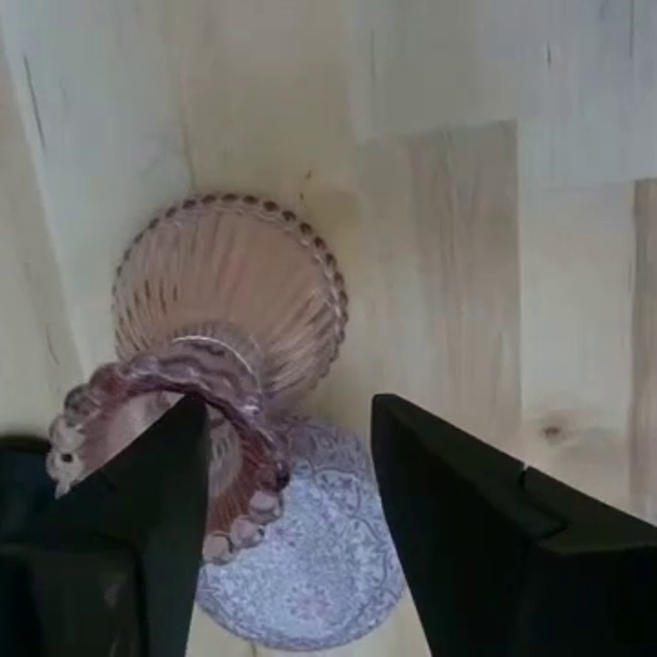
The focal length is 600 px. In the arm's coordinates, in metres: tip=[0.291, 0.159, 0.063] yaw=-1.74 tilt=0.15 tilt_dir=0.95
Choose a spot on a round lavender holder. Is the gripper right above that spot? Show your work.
Round lavender holder: at (305, 594)
Going straight down, the gripper lands at: (314, 356)
Error right in the image ≈ 0.000 m
Error up in the image ≈ -0.072 m
Image right, in the arm's axes = (cos(yaw), sin(yaw)) = (cos(-1.74), sin(-1.74)) = (-0.168, -0.986)
Image up, in the arm's axes = (-sin(yaw), cos(yaw)) = (0.986, -0.168)
Move = error right × image right + error up × image up = 0.000 × (-0.168, -0.986) + (-0.072) × (0.986, -0.168) = (-0.071, 0.012) m
Goal = tip + move = (0.291, 0.159) + (-0.071, 0.012) = (0.220, 0.171) m
Length of the move = √((-0.071)² + 0.012²) = 0.072 m
Lined up (within 0.02 m)? 0.072 ≥ 0.02, so no
